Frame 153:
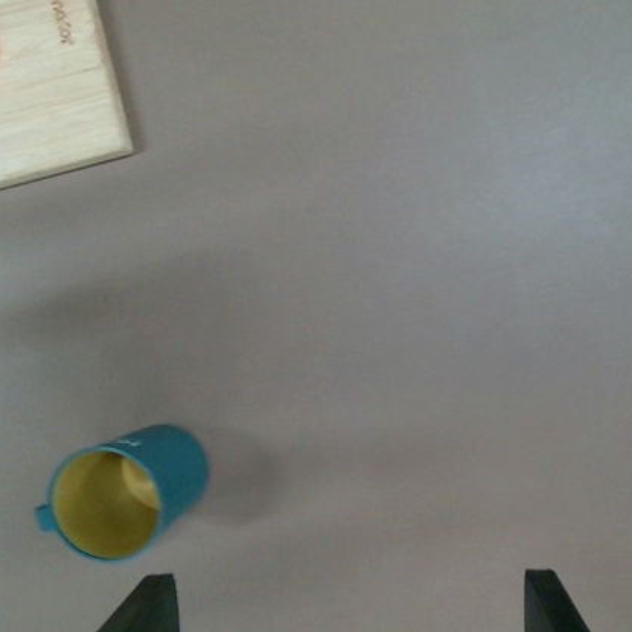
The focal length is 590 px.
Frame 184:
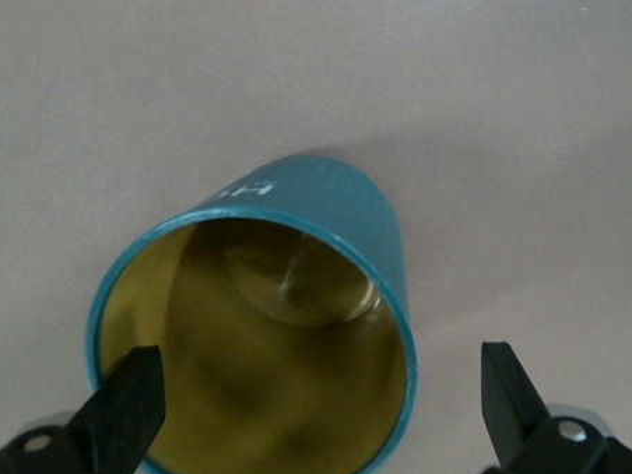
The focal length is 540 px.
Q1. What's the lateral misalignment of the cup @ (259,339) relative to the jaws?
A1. Roughly 2.6 centimetres to the left for the cup @ (259,339).

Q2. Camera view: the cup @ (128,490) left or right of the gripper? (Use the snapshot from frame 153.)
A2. The cup @ (128,490)? left.

